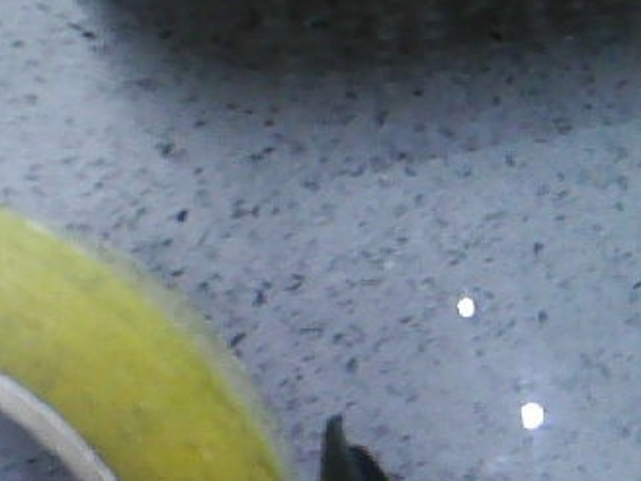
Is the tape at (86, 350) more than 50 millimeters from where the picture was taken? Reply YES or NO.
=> YES.
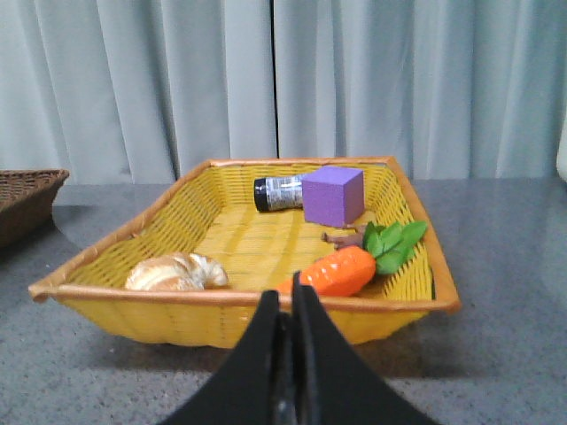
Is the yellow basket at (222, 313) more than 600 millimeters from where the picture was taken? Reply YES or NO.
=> NO.
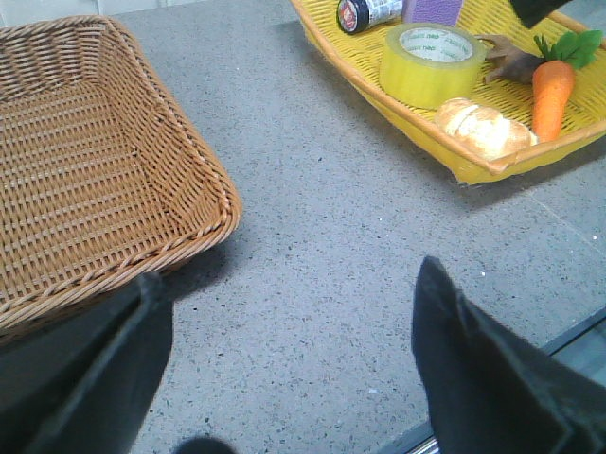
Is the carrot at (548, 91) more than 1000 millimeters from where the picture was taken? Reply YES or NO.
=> NO.
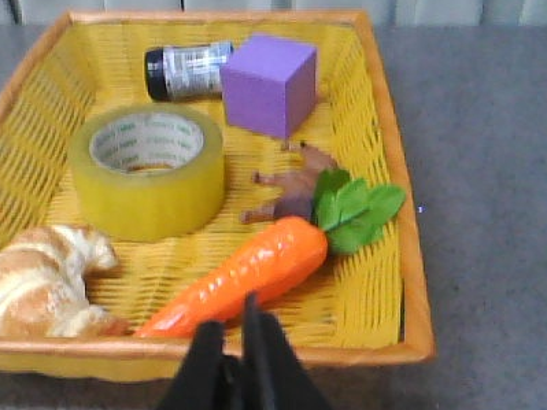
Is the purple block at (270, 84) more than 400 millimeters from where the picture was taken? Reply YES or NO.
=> YES.
